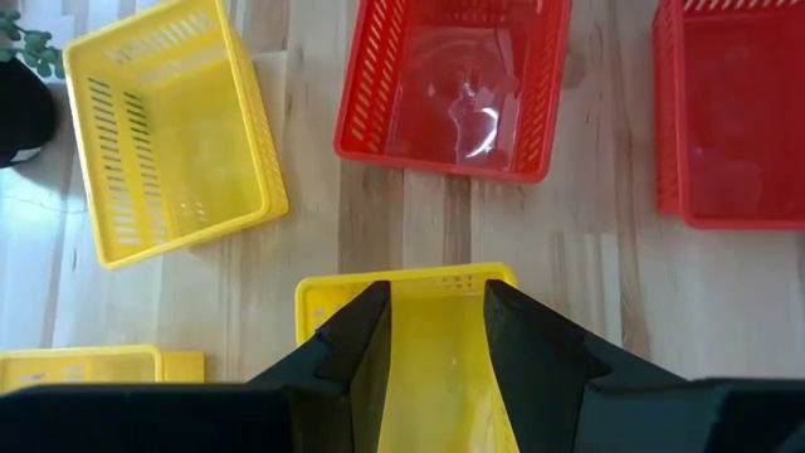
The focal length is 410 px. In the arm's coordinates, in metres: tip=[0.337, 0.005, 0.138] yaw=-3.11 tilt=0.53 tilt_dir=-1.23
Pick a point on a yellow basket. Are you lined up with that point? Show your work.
Yellow basket: pixel (434, 378)
Where the gripper would land: (466, 297)
Gap right in the image ≈ -0.021 m
Gap up in the image ≈ -0.049 m
Image right, in the arm's axes = (cos(yaw), sin(yaw)) = (cos(-3.11), sin(-3.11)) = (-1.000, -0.032)
Image up, in the arm's axes = (-sin(yaw), cos(yaw)) = (0.032, -1.000)
Move = gap right · image right + gap up · image up = -0.021 · (-1.000, -0.032) + (-0.049) · (0.032, -1.000) = (0.019, 0.050) m
Goal = tip + move = (0.337, 0.005) + (0.019, 0.050) = (0.356, 0.055) m
Length of the move = √(0.019² + 0.050²) = 0.053 m
Lined up (within 0.02 m)? 0.053 ≥ 0.02, so no
